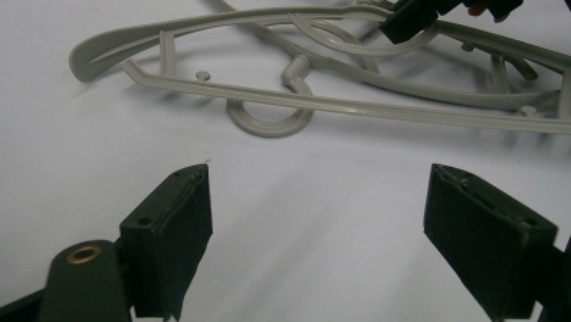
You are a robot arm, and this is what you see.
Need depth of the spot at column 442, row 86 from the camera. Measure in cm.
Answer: 26.3
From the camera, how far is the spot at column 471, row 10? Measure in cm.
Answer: 20.4
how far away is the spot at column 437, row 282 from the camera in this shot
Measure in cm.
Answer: 17.3
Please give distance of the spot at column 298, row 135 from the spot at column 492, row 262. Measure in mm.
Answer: 161
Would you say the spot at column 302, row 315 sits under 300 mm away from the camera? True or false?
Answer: true
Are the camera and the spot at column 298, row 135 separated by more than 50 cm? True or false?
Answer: false
